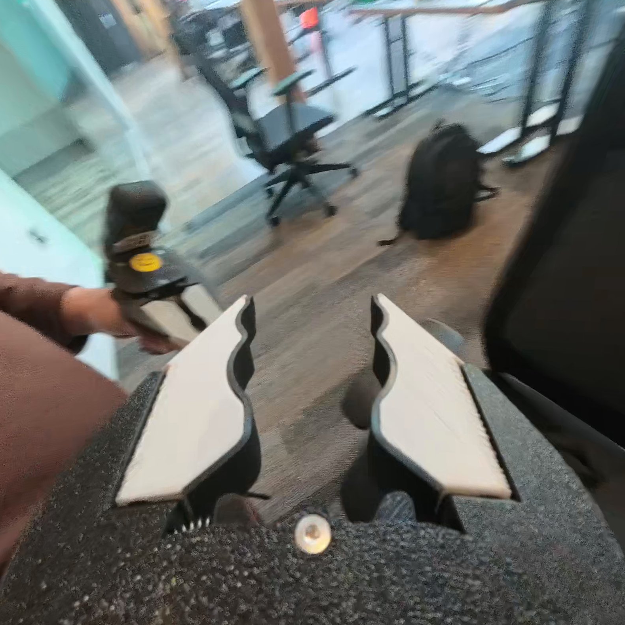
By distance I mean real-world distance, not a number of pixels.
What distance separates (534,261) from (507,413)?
490 mm

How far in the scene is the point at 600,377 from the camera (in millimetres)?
454

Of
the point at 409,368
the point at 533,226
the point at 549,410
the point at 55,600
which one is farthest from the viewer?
the point at 549,410

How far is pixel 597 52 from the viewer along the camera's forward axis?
214.4 centimetres

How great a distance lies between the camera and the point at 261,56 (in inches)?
87.01

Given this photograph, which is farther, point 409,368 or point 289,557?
point 409,368

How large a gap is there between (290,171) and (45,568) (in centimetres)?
225.4

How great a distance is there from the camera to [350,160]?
2.33 m

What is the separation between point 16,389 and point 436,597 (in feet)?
0.94

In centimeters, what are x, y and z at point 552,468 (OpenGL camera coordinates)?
(5.0, -3.3, -6.4)

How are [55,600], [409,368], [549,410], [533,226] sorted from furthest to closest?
[549,410] → [533,226] → [409,368] → [55,600]

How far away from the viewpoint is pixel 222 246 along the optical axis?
7.195 ft

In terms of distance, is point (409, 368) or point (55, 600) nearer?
point (55, 600)

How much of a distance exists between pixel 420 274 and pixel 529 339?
101.2cm

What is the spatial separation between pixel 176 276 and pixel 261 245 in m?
1.78

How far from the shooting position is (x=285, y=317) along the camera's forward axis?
1.60 metres

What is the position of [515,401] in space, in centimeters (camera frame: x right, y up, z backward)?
(40.3, -17.9, -61.8)

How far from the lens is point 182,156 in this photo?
3552 millimetres

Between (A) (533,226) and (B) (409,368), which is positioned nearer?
(B) (409,368)

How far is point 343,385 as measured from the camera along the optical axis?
4.157 ft

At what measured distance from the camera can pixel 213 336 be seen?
0.349 feet

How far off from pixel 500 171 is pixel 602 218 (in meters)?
1.65

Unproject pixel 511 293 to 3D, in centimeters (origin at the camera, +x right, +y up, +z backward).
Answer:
(32.1, 2.9, -51.4)
